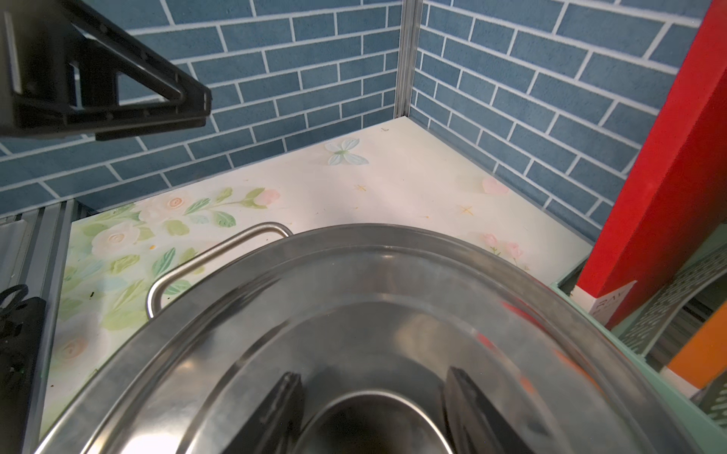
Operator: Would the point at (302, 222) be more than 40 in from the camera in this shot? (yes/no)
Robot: no
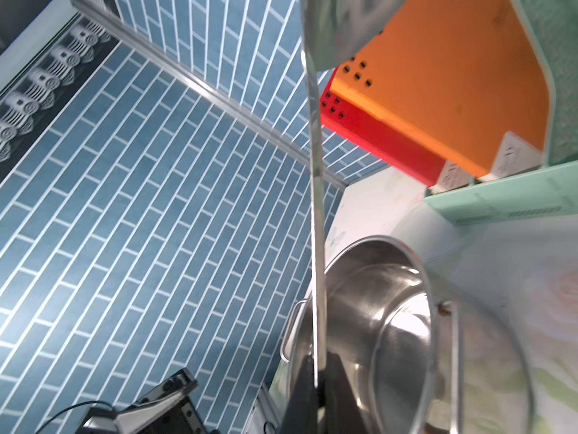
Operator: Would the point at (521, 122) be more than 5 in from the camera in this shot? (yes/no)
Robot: yes
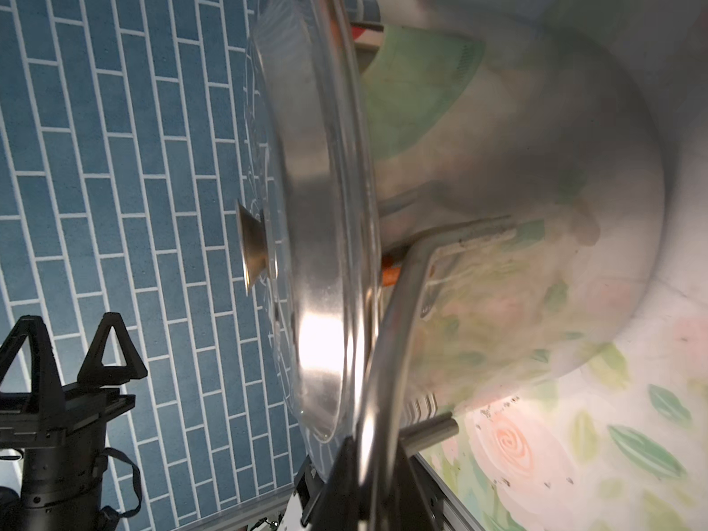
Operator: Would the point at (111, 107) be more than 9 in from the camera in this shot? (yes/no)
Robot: yes
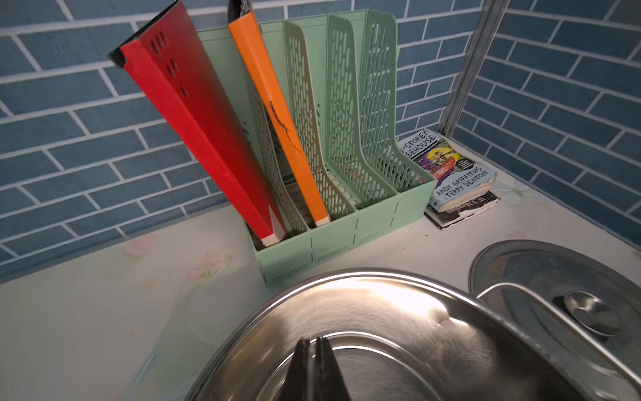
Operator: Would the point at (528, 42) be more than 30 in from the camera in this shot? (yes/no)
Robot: no
